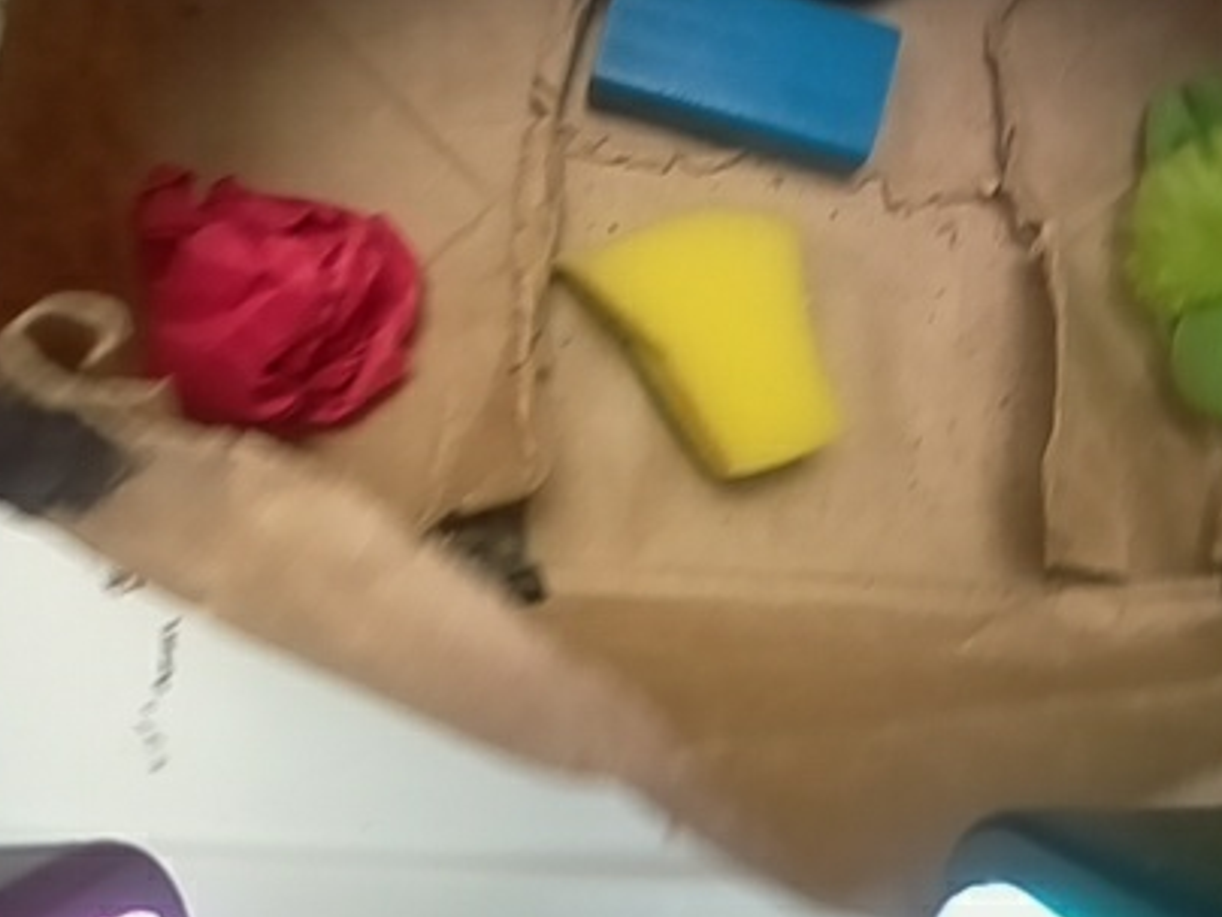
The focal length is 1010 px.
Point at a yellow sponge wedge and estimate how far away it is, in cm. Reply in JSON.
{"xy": [700, 292], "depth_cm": 20.5}
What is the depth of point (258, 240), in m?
0.192
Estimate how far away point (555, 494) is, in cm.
23.1
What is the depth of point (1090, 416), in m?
0.223
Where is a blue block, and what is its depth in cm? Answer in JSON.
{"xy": [715, 55], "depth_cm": 21.1}
